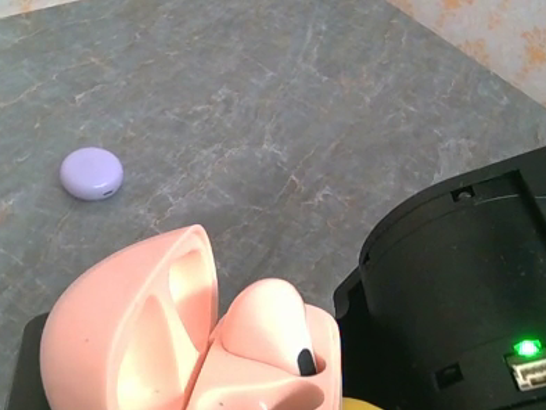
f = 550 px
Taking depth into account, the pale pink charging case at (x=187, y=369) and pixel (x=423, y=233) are sixty-four millimetres apart.
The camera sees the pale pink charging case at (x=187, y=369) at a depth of seventy-six millimetres.
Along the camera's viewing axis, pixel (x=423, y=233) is one hundred nineteen millimetres out.
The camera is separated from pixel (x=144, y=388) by sixty-nine millimetres.
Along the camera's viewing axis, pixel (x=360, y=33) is seven hundred three millimetres out.
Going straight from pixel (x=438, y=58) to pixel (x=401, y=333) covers six hundred forty-eight millimetres.
